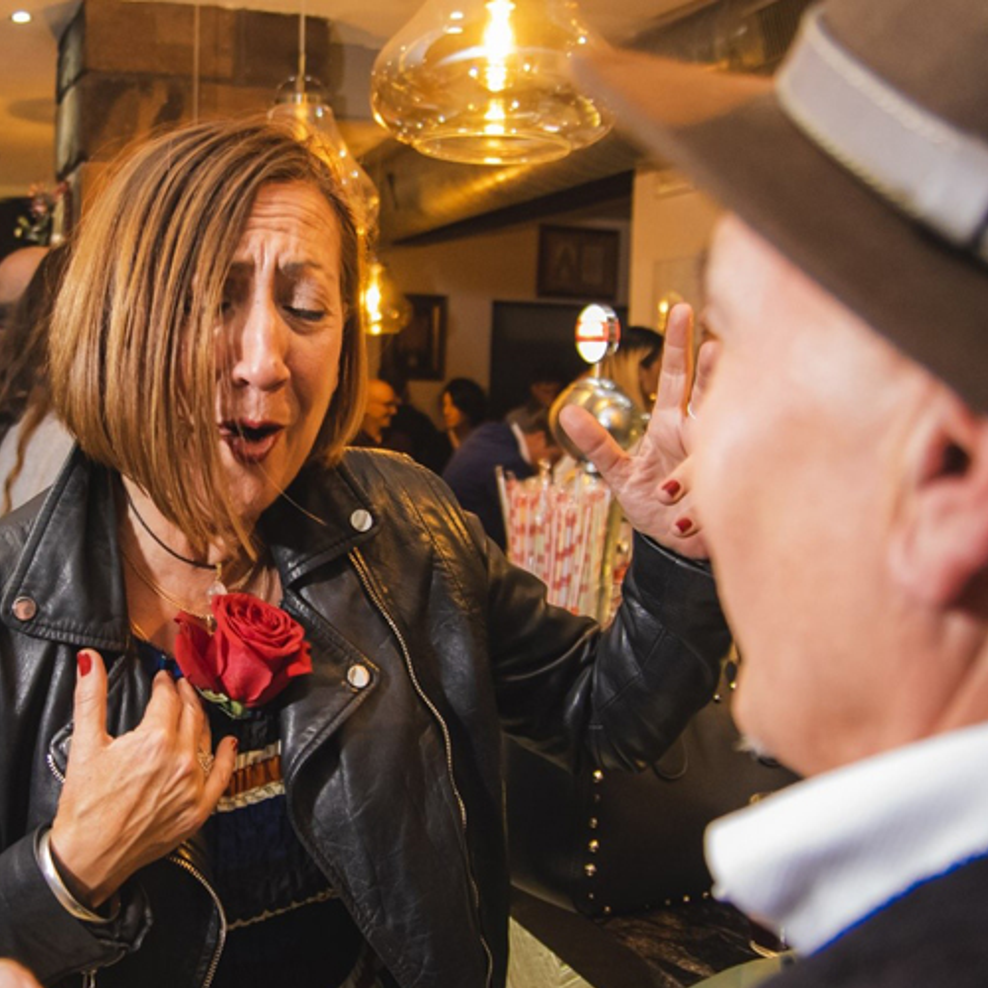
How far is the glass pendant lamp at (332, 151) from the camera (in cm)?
315.2
